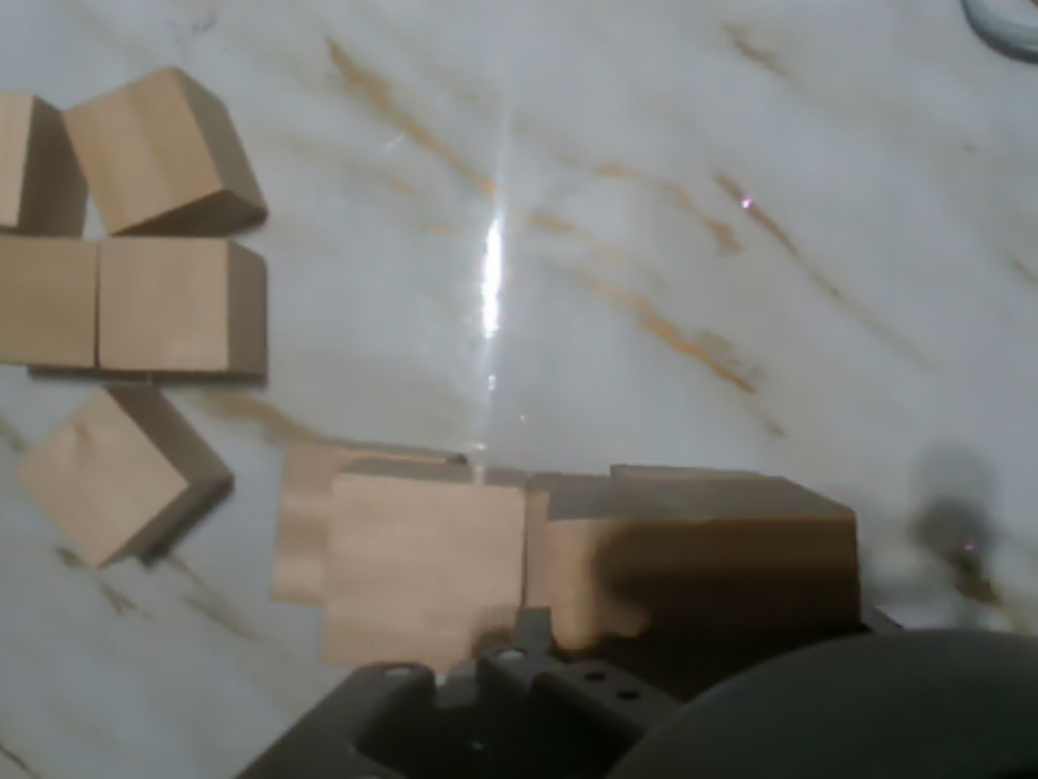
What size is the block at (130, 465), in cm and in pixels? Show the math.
True span ≈ 6.1 cm
Edges: (59, 524), (184, 421)
Span in pixels = sqrt((184 - 59)^2 + (524 - 421)^2) = 162 px
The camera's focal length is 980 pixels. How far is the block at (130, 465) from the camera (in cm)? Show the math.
Distance = focal length * true span / span in pixels = 980 * 6.1 / 162 = 36.9 cm
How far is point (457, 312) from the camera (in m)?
0.412
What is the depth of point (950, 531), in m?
0.403
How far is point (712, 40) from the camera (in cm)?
41.0
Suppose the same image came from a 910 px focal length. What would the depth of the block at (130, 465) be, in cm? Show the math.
Distance = focal length * true span / span in pixels = 910 * 6.1 / 162 = 34.3 cm
